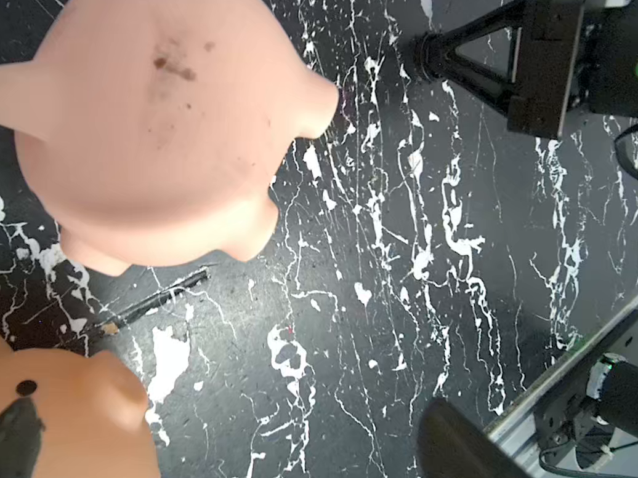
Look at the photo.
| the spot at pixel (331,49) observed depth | 25.7 cm |
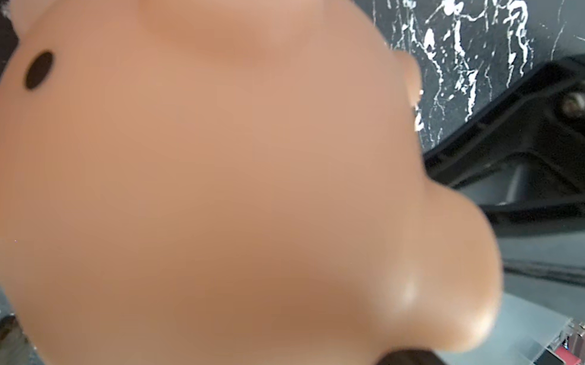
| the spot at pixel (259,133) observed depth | 6.2 cm |
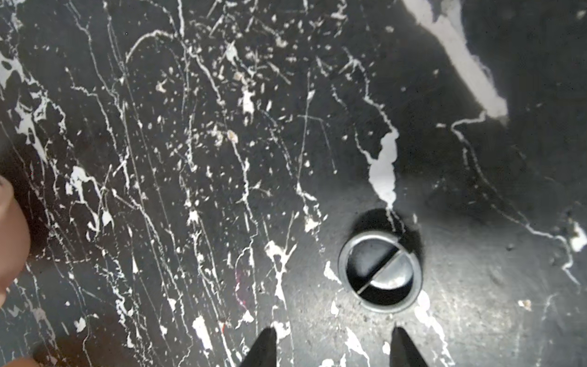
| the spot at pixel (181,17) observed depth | 15.6 cm |
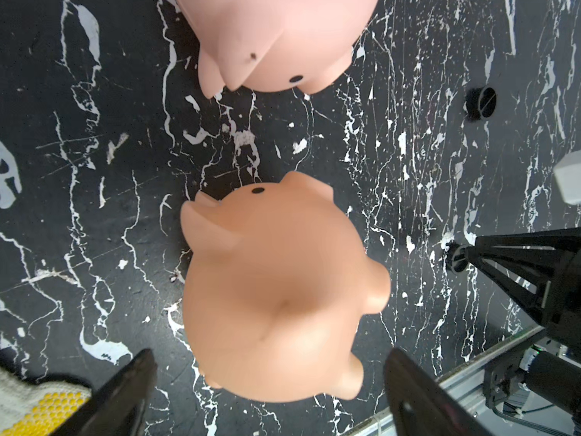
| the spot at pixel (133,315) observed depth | 17.4 cm |
